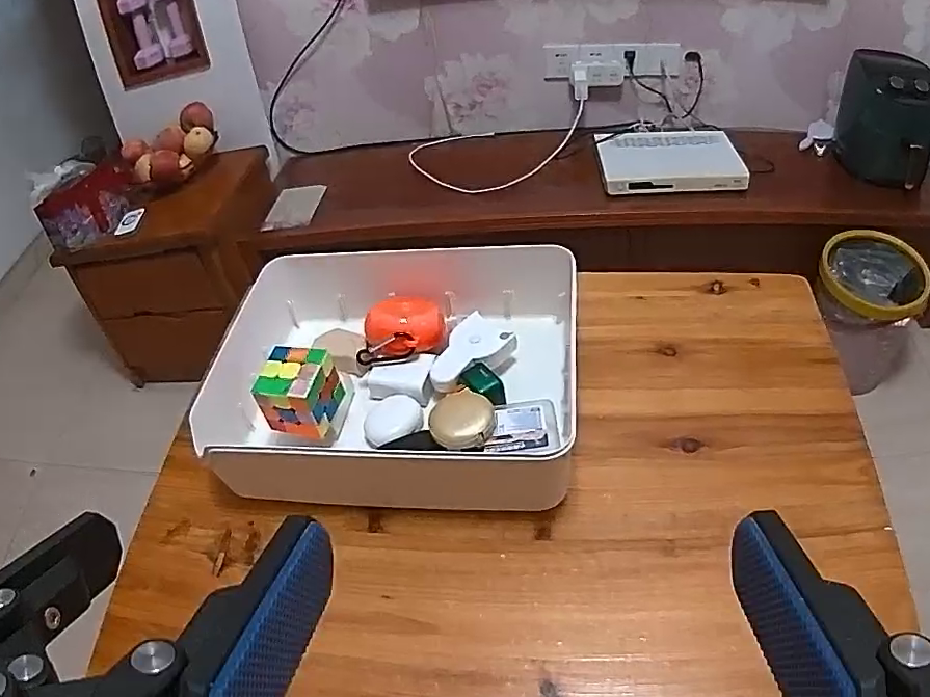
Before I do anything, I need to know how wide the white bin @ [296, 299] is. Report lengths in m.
0.331
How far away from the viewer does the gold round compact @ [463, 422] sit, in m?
0.493
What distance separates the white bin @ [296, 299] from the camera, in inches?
25.2
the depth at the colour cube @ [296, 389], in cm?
48.5
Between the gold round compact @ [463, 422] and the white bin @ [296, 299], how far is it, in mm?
267
